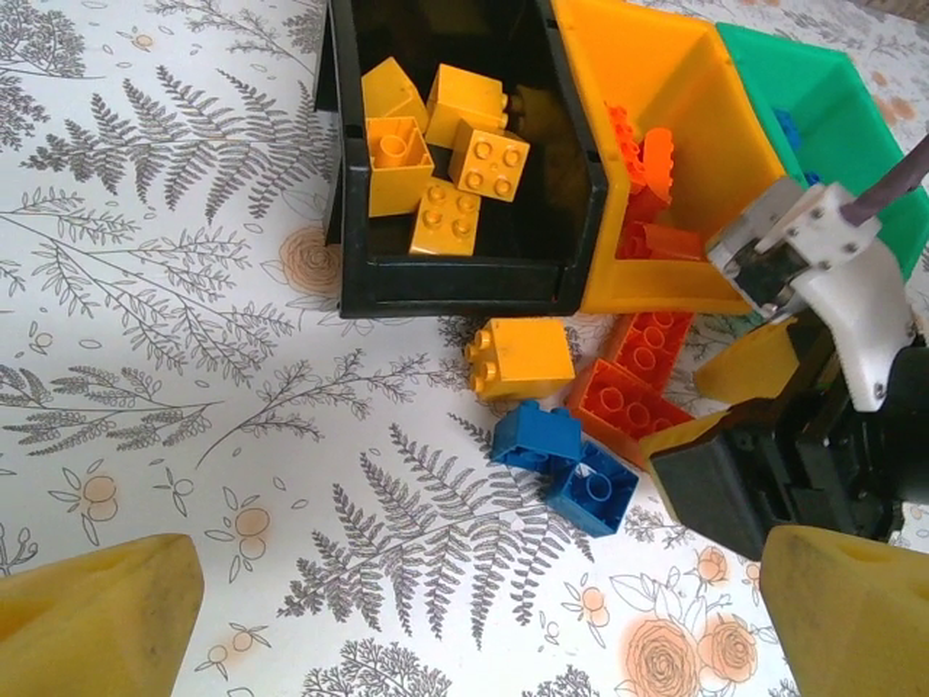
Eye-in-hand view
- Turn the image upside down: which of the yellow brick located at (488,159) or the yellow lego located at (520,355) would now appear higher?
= the yellow lego
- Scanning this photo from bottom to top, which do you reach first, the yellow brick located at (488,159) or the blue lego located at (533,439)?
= the blue lego
